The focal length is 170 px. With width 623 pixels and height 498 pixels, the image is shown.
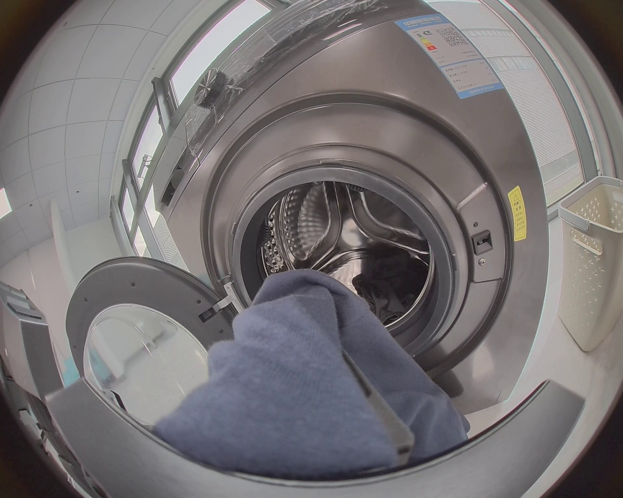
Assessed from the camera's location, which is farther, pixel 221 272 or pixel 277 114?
pixel 221 272

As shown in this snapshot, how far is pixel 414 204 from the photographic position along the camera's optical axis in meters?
0.143

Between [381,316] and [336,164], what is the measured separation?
30.7 centimetres

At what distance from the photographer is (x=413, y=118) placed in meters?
0.115

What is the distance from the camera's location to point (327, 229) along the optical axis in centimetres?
48.5

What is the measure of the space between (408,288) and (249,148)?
15.08 inches

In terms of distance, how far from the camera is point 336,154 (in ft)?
0.515

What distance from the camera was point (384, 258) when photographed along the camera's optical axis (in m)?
0.442

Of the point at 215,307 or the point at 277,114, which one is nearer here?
the point at 277,114

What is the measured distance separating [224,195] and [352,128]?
0.637 feet

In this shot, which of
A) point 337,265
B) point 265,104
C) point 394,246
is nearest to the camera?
point 265,104

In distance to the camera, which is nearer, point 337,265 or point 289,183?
point 289,183

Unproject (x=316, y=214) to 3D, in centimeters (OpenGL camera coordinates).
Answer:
(1.0, 10.3, -49.3)

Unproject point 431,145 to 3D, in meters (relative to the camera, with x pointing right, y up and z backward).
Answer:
(0.109, 0.095, -0.119)

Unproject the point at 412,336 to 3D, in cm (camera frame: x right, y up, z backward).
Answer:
(15.0, -13.2, -21.4)

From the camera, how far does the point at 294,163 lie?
175 millimetres

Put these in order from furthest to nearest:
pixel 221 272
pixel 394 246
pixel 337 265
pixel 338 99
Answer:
pixel 337 265
pixel 394 246
pixel 221 272
pixel 338 99

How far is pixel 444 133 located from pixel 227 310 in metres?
0.393

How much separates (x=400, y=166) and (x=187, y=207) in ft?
1.115

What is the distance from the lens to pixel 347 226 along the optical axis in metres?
0.458

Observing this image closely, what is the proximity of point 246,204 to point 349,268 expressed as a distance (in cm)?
36.6

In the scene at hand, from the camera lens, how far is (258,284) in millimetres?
297

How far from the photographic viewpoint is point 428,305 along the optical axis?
0.723 ft
